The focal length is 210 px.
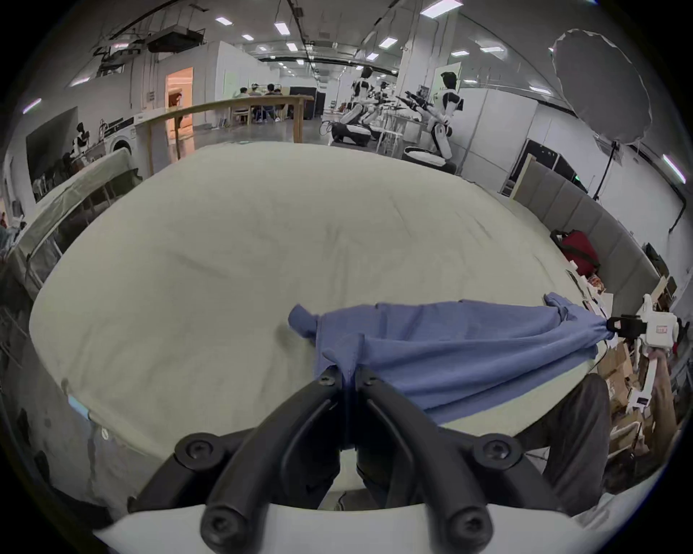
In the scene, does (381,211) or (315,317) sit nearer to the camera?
(315,317)

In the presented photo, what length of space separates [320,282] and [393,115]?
4.196m

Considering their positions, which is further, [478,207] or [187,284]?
[478,207]

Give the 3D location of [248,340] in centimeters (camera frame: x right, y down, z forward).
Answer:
(-9.8, 6.3, 18.4)

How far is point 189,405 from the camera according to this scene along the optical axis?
124 millimetres

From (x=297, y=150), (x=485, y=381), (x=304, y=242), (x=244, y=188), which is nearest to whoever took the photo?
(x=485, y=381)

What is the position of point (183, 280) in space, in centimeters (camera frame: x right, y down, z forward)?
(-21.5, 0.4, 21.5)

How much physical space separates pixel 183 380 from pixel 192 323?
65 mm

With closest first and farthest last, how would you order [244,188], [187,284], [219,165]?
[187,284], [244,188], [219,165]

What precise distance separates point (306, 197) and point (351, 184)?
0.160 m

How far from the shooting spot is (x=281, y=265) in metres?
0.264

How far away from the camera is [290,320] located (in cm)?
20.0

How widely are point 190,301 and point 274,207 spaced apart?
247 mm

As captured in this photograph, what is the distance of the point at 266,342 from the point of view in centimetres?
18.6

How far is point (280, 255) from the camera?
0.278 meters

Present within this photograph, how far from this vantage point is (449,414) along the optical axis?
145 millimetres

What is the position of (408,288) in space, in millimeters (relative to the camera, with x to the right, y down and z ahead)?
(84, 15, 271)

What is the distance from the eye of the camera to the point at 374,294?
0.253 meters

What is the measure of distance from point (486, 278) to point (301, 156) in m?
0.732

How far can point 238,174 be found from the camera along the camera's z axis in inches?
19.70

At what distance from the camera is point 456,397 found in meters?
0.150

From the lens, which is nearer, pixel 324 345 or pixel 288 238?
pixel 324 345

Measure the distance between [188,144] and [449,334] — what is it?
18.756 feet
